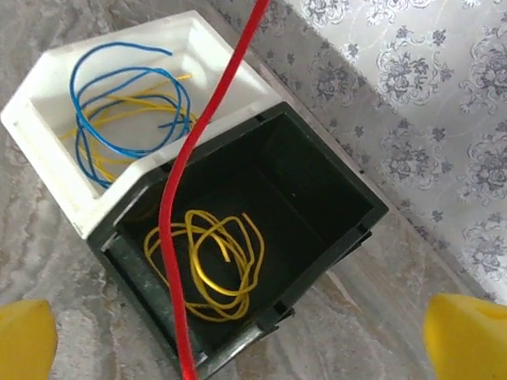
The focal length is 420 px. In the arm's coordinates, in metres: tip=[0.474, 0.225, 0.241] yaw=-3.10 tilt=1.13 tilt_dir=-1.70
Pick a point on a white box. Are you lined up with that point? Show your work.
White box: pixel (37, 114)
Going straight down, the gripper lands: below the picture
Gap right in the picture ≈ -0.097 m
Gap up in the picture ≈ 0.187 m
Picture right, in the arm's axes = (cos(yaw), sin(yaw)) = (cos(-3.10), sin(-3.10)) = (-0.999, -0.042)
Picture up, in the arm's axes = (-sin(yaw), cos(yaw)) = (0.042, -0.999)
Move = gap right × picture right + gap up × picture up = -0.097 × (-0.999, -0.042) + 0.187 × (0.042, -0.999) = (0.105, -0.183) m
New position = tip + move = (0.474, 0.225) + (0.105, -0.183) = (0.579, 0.042) m
Distance to move = √(0.105² + (-0.183)²) = 0.211 m
Lined up (within 0.02 m)? 0.211 ≥ 0.02, so no
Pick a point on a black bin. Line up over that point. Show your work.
Black bin: pixel (269, 169)
Going straight down, the gripper lands: below the picture
Gap right in the picture ≈ 0.097 m
Gap up in the picture ≈ 0.196 m
Picture right, in the arm's axes = (cos(yaw), sin(yaw)) = (cos(-3.10), sin(-3.10)) = (-0.999, -0.042)
Picture up, in the arm's axes = (-sin(yaw), cos(yaw)) = (0.042, -0.999)
Move = gap right × picture right + gap up × picture up = 0.097 × (-0.999, -0.042) + 0.196 × (0.042, -0.999) = (-0.089, -0.200) m
New position = tip + move = (0.474, 0.225) + (-0.089, -0.200) = (0.385, 0.025) m
Distance to move = √((-0.089)² + (-0.200)²) = 0.219 m
Lined up before the move (within 0.02 m)? 0.219 ≥ 0.02, so no
